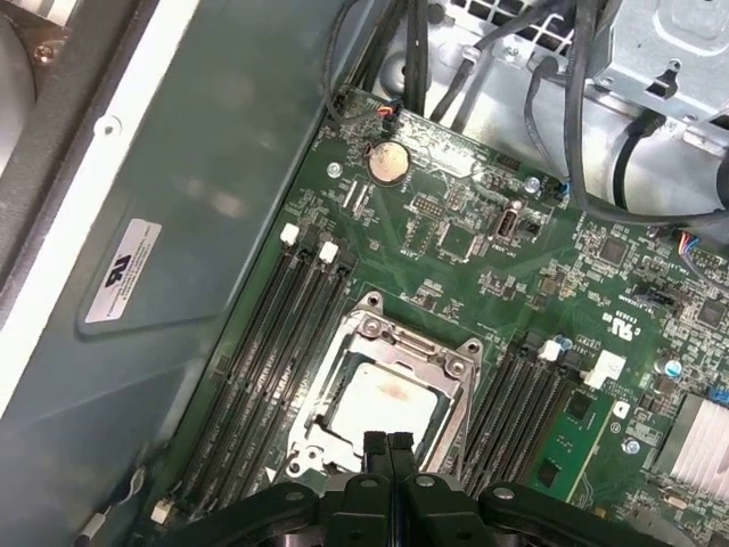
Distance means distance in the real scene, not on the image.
Input: Point (370, 268) and point (548, 336): distance? Roughly is fine.
Output: Just about 96 millimeters.
Input: Would you say point (150, 217) sits under 50 millimeters away from the camera?
Output: no
Input: Estimate the camera's range to point (370, 268). Roughly is fine.
Output: Roughly 230 millimeters.
